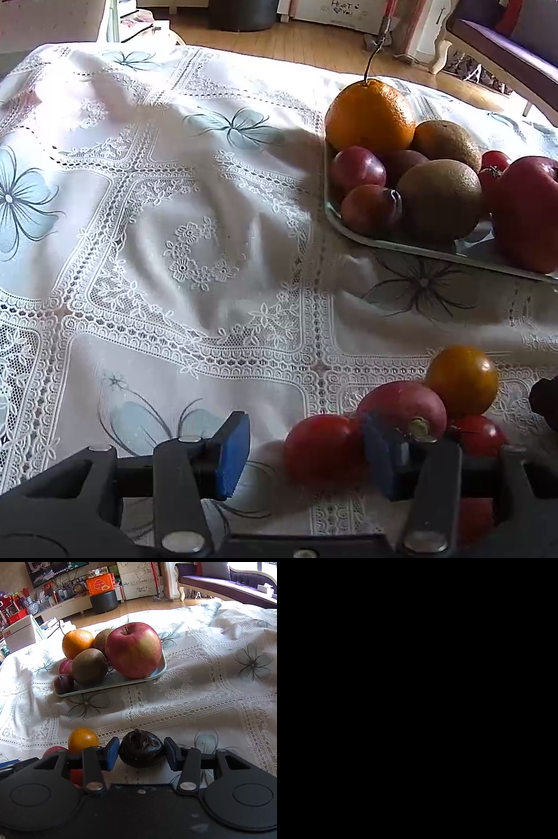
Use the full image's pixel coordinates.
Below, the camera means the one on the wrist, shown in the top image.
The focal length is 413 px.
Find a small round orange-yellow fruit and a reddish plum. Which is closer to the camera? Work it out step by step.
Small round orange-yellow fruit: pixel (463, 379), depth ≈ 19.0 cm
Reddish plum: pixel (402, 409), depth ≈ 17.0 cm
Depths: 17.0 < 19.0
Closer to the camera: reddish plum
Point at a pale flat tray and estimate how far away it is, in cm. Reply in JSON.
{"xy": [412, 249], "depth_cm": 23.6}
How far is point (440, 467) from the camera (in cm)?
8.4
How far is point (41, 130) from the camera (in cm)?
22.2
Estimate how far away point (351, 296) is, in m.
0.24
